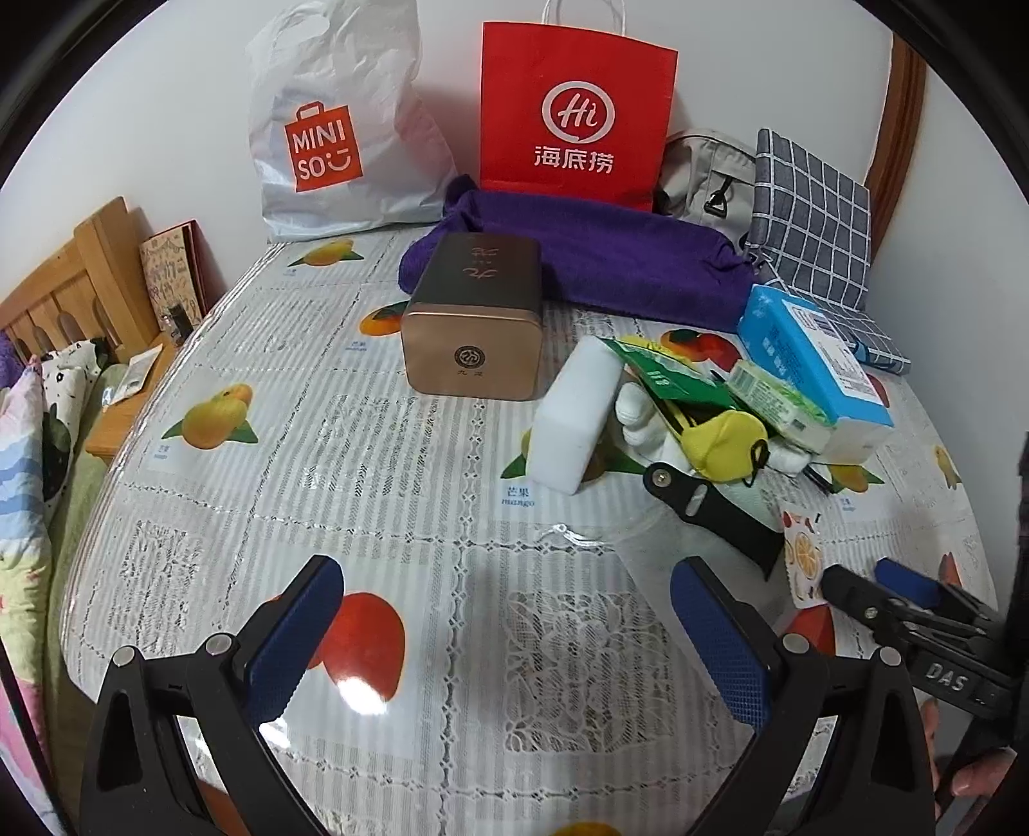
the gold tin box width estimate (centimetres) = 7.8
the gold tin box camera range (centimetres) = 20.6
